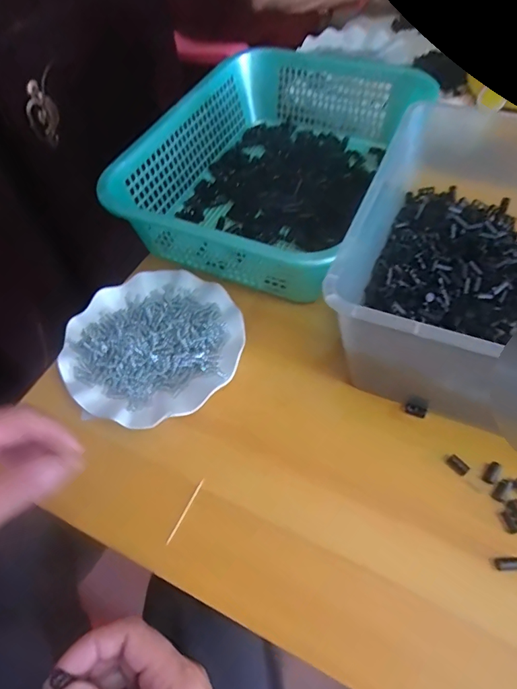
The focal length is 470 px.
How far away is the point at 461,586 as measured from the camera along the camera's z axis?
35.4 cm

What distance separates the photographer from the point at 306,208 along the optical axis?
0.59 metres

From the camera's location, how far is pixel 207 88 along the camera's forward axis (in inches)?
24.60

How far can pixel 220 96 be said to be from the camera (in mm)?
652

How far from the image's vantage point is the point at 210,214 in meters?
0.60

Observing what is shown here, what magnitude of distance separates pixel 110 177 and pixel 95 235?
1.539 ft

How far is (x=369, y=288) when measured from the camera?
451 millimetres

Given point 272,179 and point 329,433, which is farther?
point 272,179

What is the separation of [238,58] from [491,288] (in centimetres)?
47.4

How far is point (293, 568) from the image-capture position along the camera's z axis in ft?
1.22

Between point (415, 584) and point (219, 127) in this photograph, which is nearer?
point (415, 584)

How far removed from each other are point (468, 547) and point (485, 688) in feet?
0.30

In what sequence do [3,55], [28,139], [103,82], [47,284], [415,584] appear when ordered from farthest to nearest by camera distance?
[47,284], [103,82], [28,139], [3,55], [415,584]

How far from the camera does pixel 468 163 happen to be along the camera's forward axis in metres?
0.71

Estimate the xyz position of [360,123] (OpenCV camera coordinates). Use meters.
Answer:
(0.148, -0.321, 0.678)

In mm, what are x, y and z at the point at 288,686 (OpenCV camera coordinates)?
(46, 528, 719)

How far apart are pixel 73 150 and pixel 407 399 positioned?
67.3cm

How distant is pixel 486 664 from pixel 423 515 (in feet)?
0.34

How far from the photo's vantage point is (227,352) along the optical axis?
1.531 ft

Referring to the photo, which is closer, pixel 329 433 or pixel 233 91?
pixel 329 433

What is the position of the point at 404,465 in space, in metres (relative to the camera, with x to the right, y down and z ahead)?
(0.128, 0.106, 0.409)

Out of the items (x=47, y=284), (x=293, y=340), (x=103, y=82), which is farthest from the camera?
(x=47, y=284)

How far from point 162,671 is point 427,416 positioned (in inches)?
11.43
